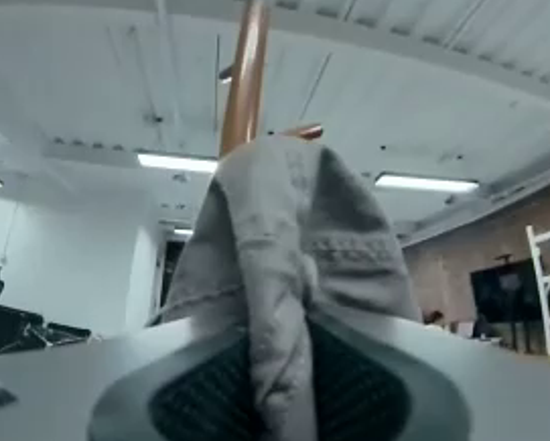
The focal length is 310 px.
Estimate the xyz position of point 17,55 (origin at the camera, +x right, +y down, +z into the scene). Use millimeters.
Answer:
(-2016, -1123, 1736)

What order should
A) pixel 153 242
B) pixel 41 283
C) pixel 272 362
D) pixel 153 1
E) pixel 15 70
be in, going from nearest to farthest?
pixel 272 362
pixel 153 1
pixel 15 70
pixel 41 283
pixel 153 242

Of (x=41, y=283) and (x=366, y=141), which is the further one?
(x=41, y=283)

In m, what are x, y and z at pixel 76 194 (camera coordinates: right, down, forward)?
(-2.896, -0.267, 4.094)

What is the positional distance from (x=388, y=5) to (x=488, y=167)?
2758 millimetres

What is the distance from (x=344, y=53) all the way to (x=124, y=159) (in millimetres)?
2686

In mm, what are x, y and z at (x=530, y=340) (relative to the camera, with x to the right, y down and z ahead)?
(2837, 1532, 2897)

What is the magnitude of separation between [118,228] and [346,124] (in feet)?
11.09

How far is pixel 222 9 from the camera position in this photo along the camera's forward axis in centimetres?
133.9

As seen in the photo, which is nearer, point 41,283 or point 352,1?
point 352,1

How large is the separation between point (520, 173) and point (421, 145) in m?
1.72

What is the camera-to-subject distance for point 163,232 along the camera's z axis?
5087 millimetres

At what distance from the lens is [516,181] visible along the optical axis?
333.9 centimetres

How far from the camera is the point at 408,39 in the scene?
154.4 cm

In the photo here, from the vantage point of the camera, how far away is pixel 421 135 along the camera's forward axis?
264.3cm

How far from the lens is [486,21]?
1.36 m

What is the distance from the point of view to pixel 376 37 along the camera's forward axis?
58.94 inches

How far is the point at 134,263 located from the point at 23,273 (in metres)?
1.64

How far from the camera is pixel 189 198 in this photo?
4.33 meters

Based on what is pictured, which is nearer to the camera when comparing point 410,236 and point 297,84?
point 297,84

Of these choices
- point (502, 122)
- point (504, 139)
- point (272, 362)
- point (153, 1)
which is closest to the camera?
point (272, 362)

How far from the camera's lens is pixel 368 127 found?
101.53 inches

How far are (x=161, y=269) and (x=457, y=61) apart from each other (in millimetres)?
5055
